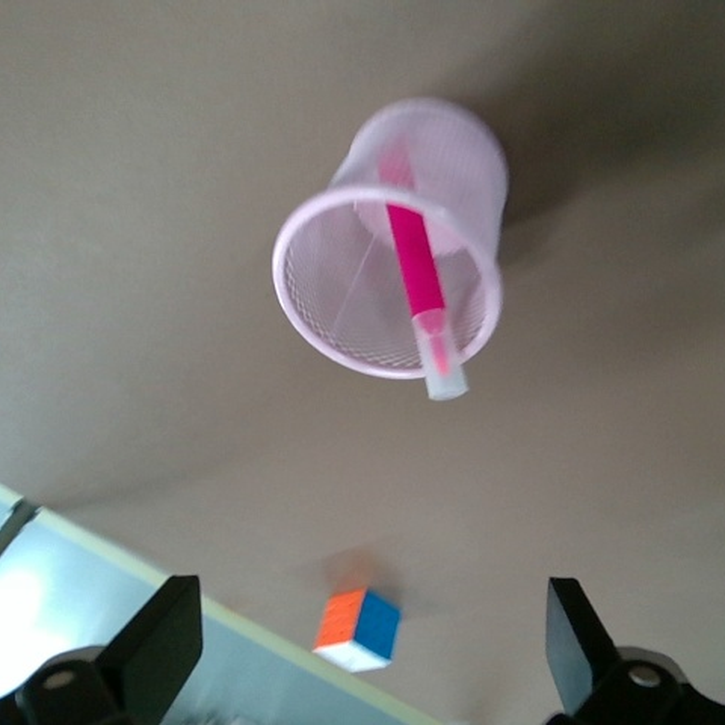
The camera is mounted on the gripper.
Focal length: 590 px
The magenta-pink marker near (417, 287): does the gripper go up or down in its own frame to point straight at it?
up
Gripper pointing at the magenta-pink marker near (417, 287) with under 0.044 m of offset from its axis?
no
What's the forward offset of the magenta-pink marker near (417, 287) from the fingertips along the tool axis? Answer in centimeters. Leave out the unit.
8.7
